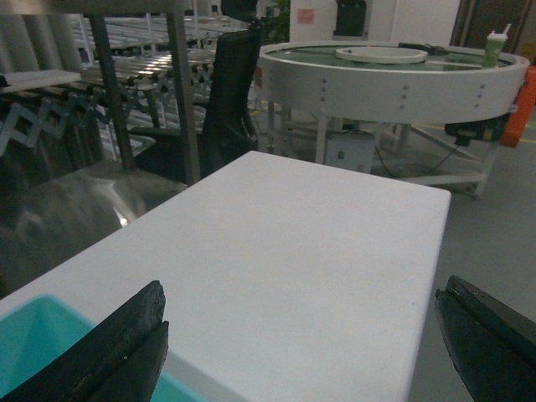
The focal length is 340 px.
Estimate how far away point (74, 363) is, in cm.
6.8
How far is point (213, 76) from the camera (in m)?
1.217
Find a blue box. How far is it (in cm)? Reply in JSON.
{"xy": [34, 335], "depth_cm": 30.7}
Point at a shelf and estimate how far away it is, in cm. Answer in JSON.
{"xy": [182, 93], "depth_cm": 106.7}
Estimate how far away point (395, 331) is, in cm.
39.9
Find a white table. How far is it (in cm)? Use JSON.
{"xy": [301, 234], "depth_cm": 57.5}
